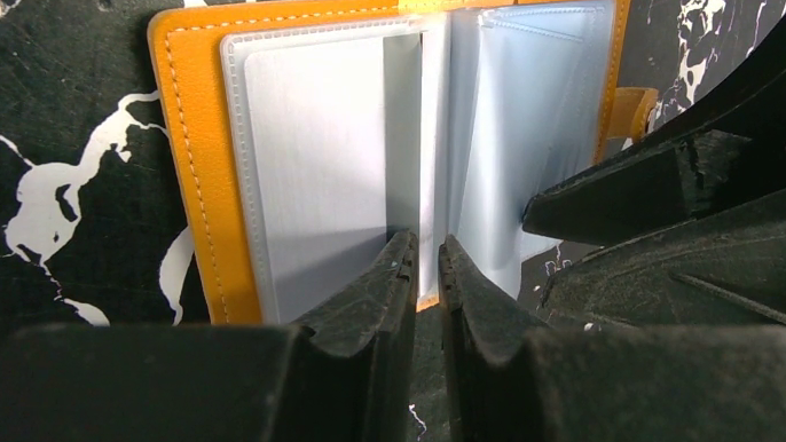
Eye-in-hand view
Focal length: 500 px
> How much do the fingers need to go left or right to get in line with the orange leather at (187,31) in cm?
left by 4.4
> What distance separates the orange leather at (187,31) from the camera in cm?
9.4
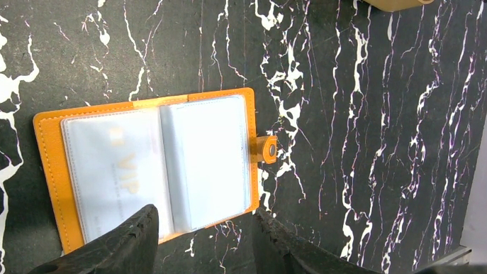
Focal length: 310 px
> How much do the fingers need to go left or right to get in line with the orange leather at (47,120) in cm?
left by 8.6
> What distance separates the orange leather at (47,120) from the camera in cm?
16.7
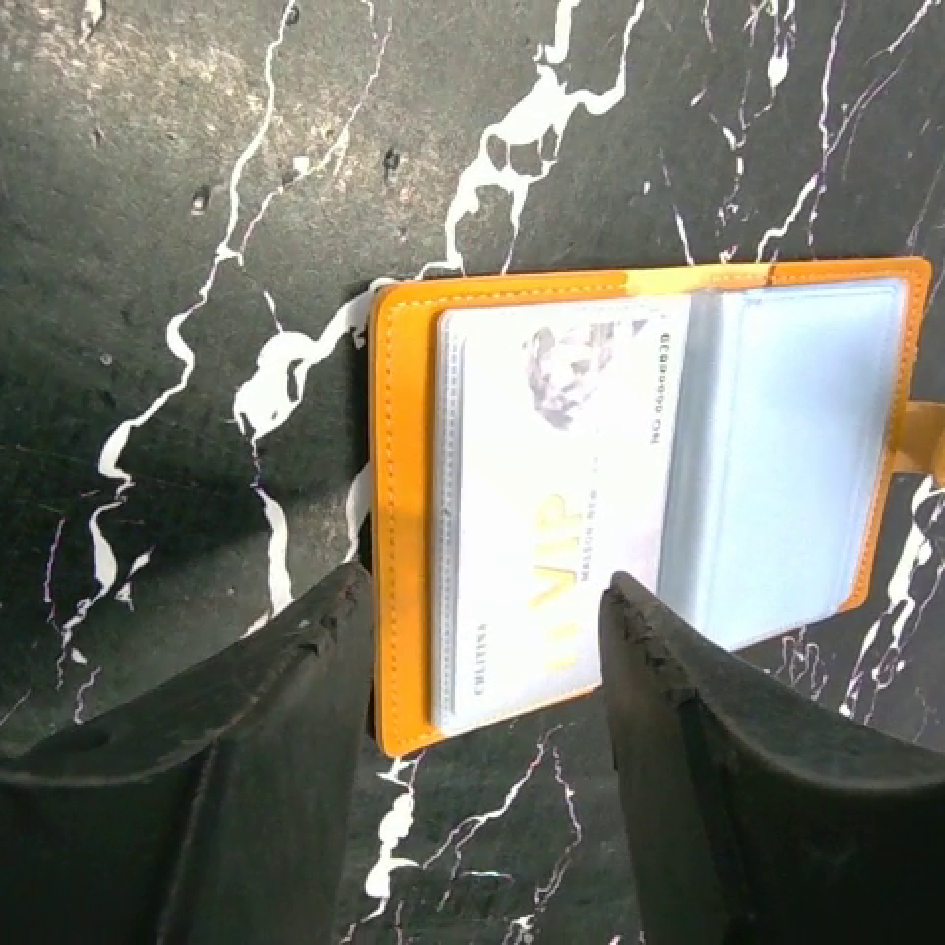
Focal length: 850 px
> How much do the fingers need to go left or right to get in line with the whitish VIP credit card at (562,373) in cm?
right by 1.6
> What distance separates the card holder at (798,424) from the camera in cm?
21.2
